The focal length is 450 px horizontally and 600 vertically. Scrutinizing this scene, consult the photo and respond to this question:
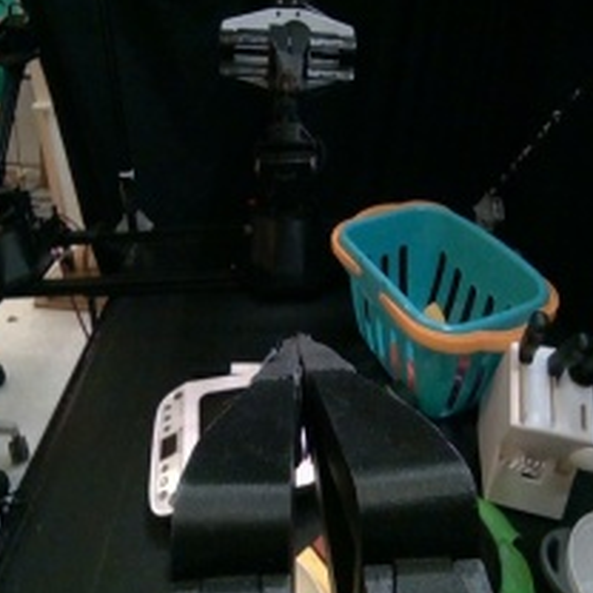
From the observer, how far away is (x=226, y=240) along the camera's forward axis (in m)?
0.817

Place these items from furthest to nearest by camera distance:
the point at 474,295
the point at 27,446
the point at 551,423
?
the point at 27,446 > the point at 474,295 > the point at 551,423

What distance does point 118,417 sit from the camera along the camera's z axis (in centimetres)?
54.0

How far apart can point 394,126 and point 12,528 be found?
28.09 inches

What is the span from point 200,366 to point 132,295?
0.670ft

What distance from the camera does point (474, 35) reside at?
75.0 centimetres

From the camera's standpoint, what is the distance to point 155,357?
62.7cm

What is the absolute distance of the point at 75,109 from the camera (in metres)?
0.769

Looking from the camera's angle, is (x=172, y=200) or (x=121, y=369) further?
(x=172, y=200)

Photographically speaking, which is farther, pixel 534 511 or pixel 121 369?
pixel 121 369

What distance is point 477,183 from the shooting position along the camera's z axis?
2.804ft

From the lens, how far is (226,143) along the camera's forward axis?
31.71 inches

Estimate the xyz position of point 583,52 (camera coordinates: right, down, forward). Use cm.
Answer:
(40.3, -25.7, 64.5)

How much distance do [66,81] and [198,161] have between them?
0.787ft

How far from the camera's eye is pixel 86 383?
586 mm

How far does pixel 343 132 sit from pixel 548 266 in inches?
14.87

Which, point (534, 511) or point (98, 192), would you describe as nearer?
point (534, 511)

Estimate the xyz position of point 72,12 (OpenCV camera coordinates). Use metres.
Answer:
(-0.362, -0.344, 0.709)

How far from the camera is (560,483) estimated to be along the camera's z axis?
0.409m

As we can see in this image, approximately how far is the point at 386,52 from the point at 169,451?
59.0 cm

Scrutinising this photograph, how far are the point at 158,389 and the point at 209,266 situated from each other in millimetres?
281

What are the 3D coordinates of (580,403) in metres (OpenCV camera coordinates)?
(0.237, 0.067, 0.380)

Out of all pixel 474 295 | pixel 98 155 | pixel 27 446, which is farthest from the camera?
pixel 27 446
